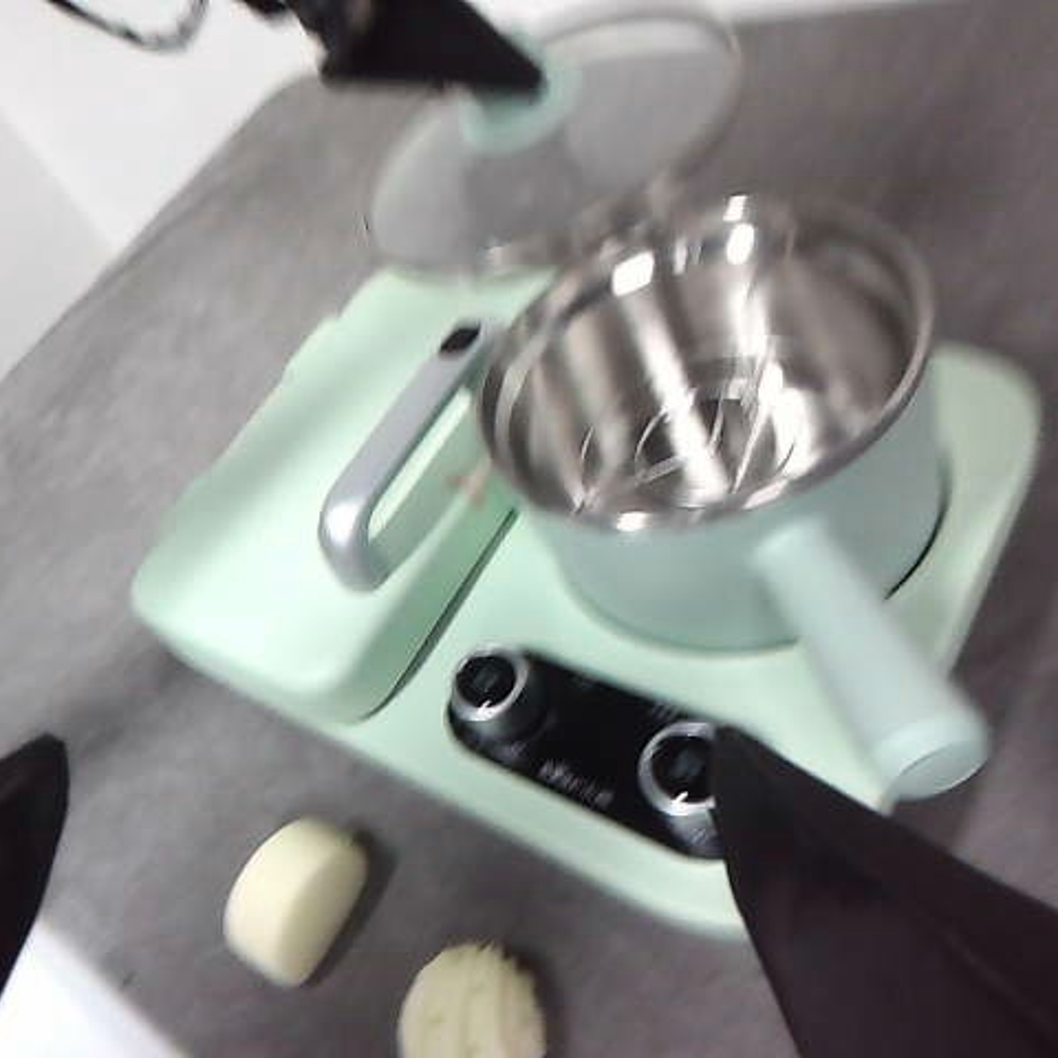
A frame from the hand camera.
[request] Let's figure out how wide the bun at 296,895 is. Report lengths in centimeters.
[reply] ~5.1 centimeters
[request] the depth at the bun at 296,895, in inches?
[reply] ~16.1 inches
